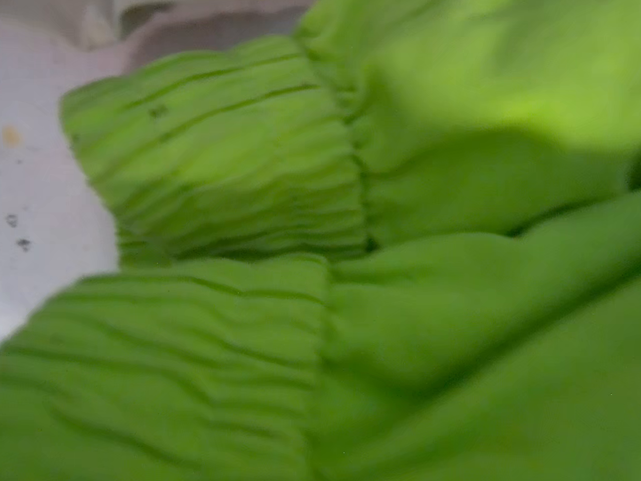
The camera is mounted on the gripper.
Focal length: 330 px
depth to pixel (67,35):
3.1 in
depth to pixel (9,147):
3.3 in
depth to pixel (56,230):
3.5 in
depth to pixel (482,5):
2.4 in
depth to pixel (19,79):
3.2 in
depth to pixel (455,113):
2.3 in
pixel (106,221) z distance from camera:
3.5 in
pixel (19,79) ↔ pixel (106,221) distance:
1.4 in
